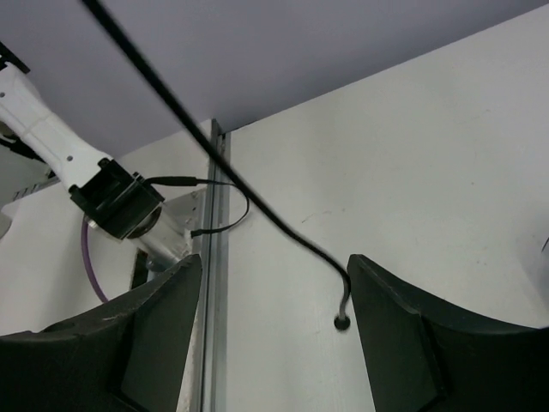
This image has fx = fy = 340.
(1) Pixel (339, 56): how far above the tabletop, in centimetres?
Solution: around 3.0 cm
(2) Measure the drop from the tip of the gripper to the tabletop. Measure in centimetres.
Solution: around 23.4 cm
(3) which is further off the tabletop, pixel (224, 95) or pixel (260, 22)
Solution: pixel (260, 22)
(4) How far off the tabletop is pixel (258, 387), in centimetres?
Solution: around 0.0 cm
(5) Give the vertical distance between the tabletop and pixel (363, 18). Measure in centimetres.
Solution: around 7.7 cm
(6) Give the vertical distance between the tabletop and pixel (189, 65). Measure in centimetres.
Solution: around 12.4 cm
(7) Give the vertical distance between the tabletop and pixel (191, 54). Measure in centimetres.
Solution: around 13.8 cm
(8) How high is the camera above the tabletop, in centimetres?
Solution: around 35.5 cm
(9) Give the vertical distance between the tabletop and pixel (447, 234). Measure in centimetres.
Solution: around 0.0 cm
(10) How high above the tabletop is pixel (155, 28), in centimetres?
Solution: around 19.9 cm
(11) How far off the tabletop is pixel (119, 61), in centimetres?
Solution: around 18.0 cm
